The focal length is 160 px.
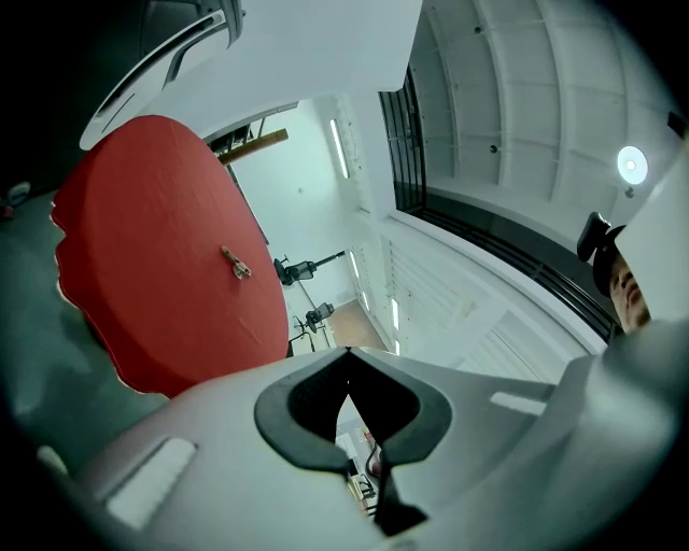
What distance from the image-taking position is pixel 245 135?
175.5 centimetres

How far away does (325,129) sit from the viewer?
9.738 ft

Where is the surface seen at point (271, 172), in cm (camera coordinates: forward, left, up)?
(317.2, 170.1, 228.3)

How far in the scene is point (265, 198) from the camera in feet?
11.35

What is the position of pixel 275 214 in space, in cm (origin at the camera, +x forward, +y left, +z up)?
(374.9, 178.7, 145.2)

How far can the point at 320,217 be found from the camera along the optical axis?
13.589 ft

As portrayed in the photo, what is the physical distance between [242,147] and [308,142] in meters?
1.79

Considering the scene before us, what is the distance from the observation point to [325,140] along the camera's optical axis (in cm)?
311.0

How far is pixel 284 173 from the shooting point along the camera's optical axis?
10.781ft

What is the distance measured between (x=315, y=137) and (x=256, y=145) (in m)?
1.80

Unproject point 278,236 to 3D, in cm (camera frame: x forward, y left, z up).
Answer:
(409.6, 182.0, 97.2)

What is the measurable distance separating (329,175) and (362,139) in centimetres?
137.3

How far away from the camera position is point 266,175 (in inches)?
124.93

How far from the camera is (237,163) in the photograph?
278.7 cm

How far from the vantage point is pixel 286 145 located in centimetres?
294.0

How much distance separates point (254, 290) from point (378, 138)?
3.28m
